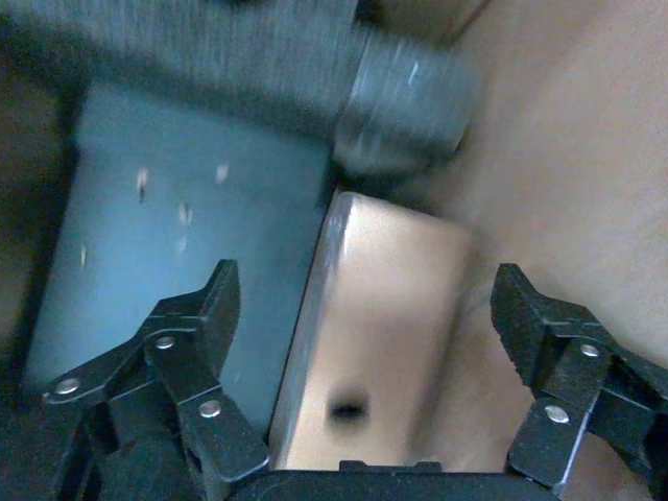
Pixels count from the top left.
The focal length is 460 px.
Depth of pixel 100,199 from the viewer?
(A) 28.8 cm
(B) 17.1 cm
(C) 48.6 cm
A
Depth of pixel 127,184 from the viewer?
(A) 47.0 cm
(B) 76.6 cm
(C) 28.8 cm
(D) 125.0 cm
C
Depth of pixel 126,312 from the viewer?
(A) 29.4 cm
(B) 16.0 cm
A
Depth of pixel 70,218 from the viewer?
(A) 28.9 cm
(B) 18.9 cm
A
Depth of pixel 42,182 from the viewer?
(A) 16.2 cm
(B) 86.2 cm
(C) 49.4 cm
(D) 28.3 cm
D
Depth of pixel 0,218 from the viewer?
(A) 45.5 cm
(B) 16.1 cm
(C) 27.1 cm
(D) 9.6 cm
C
